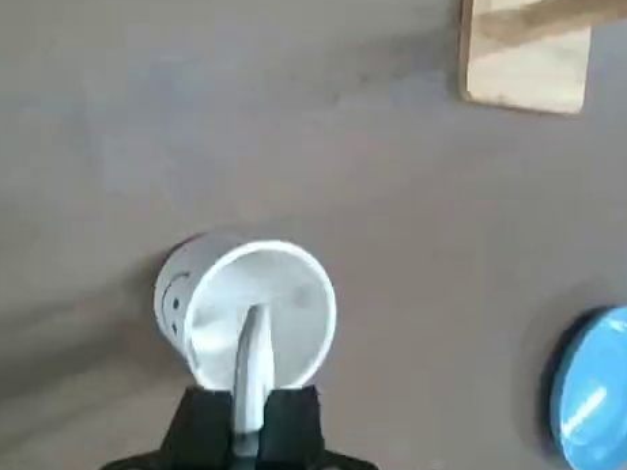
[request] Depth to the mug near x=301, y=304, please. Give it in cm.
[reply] 33.4 cm
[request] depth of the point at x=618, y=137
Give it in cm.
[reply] 58.8 cm
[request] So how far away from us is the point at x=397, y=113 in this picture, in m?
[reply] 0.435 m
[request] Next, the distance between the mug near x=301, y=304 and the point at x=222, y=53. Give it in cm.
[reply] 17.7 cm
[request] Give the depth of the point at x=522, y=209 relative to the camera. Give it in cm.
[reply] 52.4 cm
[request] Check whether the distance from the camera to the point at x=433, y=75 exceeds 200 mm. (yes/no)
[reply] yes
